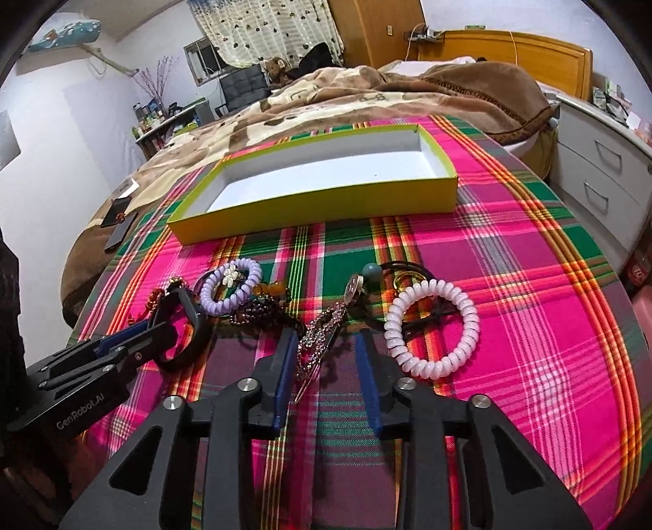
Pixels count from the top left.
Estimate the real-world distance between the surface at (273, 65) and the surface at (201, 153). Roughly is fine. Tell me briefly.

That's roughly 1888 millimetres.

Of the surface at (220, 108) and the surface at (361, 164), which lies nearer to the camera? Tell me briefly.

The surface at (361, 164) is closer.

Compute the depth of the surface at (273, 65) in camera coordinates. Roughly is fine. Tell me briefly.

Approximately 1754 millimetres.

How far off is the surface at (310, 181) from whoever took this picture? Roughly is fine. Tell me briefly.

Looks like 268 millimetres.

Calculate the distance from the surface at (142, 134) to the surface at (310, 181). Roughly is fine. Tell me briefly.

About 2636 millimetres.

Give me the range from the camera to the surface at (201, 153). Roughly is fine. Tell me briefly.

The camera is 720 millimetres from the surface at (201, 153).

